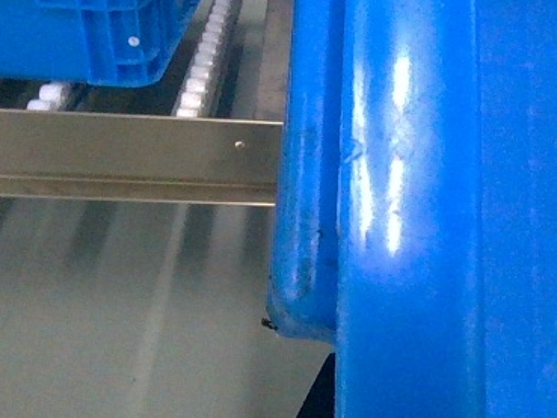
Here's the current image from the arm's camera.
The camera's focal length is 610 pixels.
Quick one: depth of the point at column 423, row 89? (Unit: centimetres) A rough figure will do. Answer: About 7 centimetres
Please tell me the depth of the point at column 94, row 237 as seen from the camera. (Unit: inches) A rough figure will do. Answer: About 40 inches
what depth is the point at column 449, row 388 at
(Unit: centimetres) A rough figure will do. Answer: About 6 centimetres
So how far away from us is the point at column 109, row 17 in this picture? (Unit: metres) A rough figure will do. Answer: About 0.64 metres
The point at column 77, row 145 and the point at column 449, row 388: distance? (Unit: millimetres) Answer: About 607 millimetres
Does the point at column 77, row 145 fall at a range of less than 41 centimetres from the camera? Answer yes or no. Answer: No
